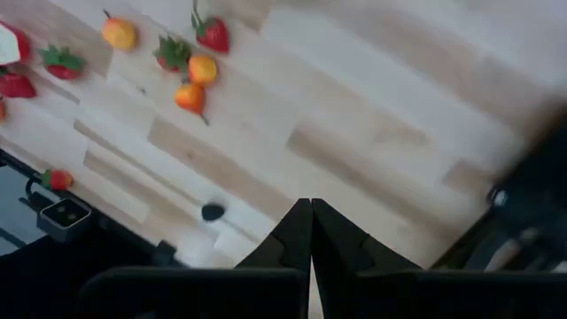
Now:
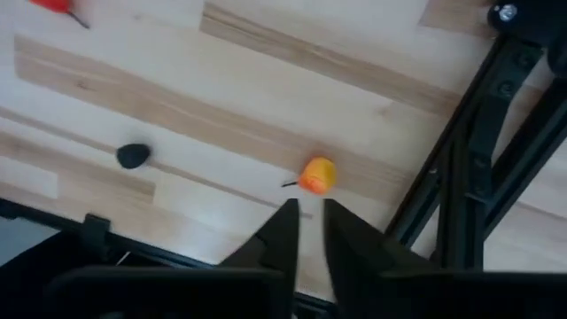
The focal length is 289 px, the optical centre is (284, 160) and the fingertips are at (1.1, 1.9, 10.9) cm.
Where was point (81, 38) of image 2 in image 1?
[202, 130]
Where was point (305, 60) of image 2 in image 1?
[352, 182]
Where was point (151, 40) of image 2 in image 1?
[250, 142]
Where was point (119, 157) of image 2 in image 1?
[202, 210]
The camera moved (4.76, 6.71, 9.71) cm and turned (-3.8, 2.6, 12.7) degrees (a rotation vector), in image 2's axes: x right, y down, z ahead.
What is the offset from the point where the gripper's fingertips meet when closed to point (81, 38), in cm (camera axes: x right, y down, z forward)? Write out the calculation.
Same point in image 1: (202, 130)
Lens distortion: small
With the camera's turn undone = (202, 130) rotated by (3.8, -2.6, -12.7) degrees = (180, 131)
Shift in x = 180 − 81 = 99 px
Pixels from centre = 180 − 284 = -104 px
Depth = (focal length × move right − pixels from centre × move ahead) / shift = (289 × 4.76 − (-104) × 9.71) / 99 = (1375.64 − (-1009.84)) / 99 = 2385.48 / 99 = 24.1 cm
Right of the camera ≈ -17.2 cm
Down from the camera ≈ -10.3 cm
Offset = (right, down, depth) − fingertips = (-17.2, -10.3, 24.1) − (1.1, 1.9, 10.9) = (-18.3, -12.2, 13.2) cm
Between the fingers? no
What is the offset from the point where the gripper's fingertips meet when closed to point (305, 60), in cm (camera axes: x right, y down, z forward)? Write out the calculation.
Same point in image 1: (352, 182)
Lens distortion: small
With the camera's turn undone = (352, 182) rotated by (3.8, -2.6, -12.7) degrees = (339, 149)
Shift in y = 149 − 60 = 89 px
Pixels from centre = 149 − 160 = -11 px
Depth = (focal length × move down − pixels from centre × move ahead) / shift = (289 × 6.71 − (-11) × 9.71) / 89 = (1939.19 − (-106.81)) / 89 = 2046 / 89 = 23.0 cm
Right of the camera = (x − centre x) × depth / focal length = (305 − 284) × 23.0 / 289 = 1.7 cm
Down from the camera = (y − centre y) × depth / focal length = (60 − 160) × 23.0 / 289 = -8.0 cm
Offset = (right, down, depth) − fingertips = (1.7, -8.0, 23.0) − (1.1, 1.9, 10.9) = (0.6, -9.9, 12.1) cm
Between the fingers? no
